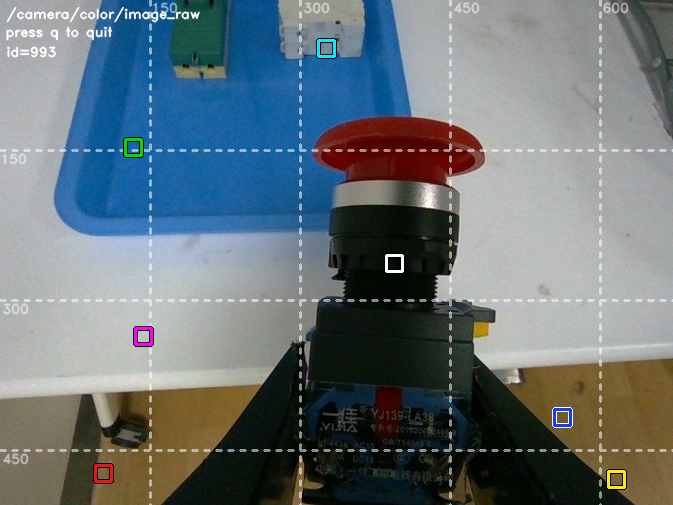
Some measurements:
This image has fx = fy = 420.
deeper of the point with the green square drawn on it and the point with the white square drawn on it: point with the green square drawn on it
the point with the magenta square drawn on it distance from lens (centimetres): 28.4
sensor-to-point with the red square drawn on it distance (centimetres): 91.4
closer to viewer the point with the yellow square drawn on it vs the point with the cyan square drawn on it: point with the cyan square drawn on it
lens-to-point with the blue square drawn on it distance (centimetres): 106.1
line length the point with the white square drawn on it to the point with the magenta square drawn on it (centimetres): 25.3
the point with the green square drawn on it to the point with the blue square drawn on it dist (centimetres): 114.6
